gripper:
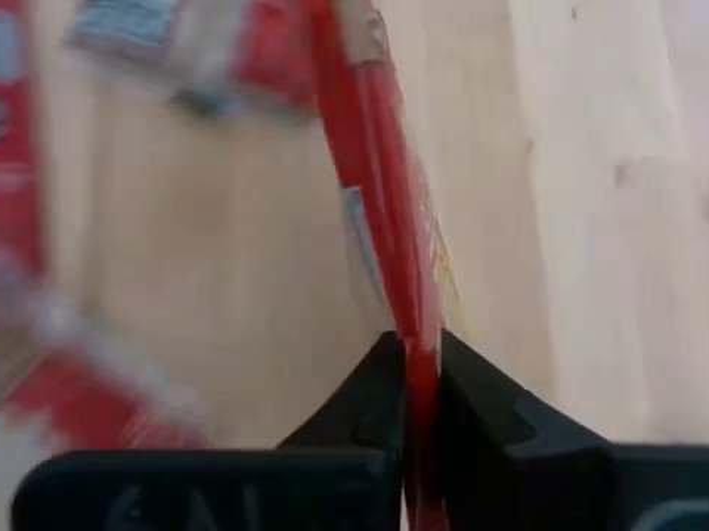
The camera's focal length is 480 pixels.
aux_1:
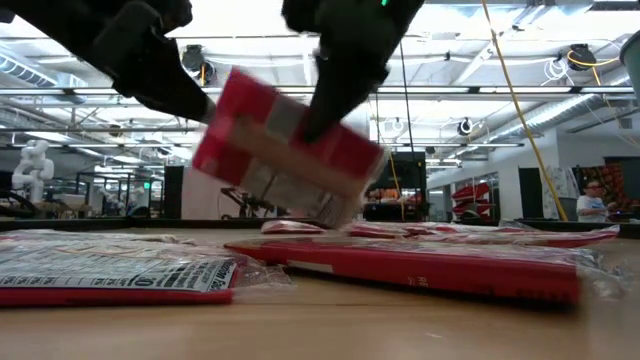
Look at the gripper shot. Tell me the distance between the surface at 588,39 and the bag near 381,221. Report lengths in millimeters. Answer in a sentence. Measured in 3D, the distance from the surface at 588,39 to the bag near 381,221 is 226 mm.
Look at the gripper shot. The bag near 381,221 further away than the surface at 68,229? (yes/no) No.
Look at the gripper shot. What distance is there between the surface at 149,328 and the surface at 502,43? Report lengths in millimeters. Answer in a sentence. Between the surface at 149,328 and the surface at 502,43, the distance is 212 mm.
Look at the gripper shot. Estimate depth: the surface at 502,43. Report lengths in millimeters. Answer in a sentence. Relative to the camera, the surface at 502,43 sits at a depth of 241 mm.
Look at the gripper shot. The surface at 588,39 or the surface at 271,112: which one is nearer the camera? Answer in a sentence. Measured from the camera, the closer of the surface at 588,39 and the surface at 271,112 is the surface at 271,112.
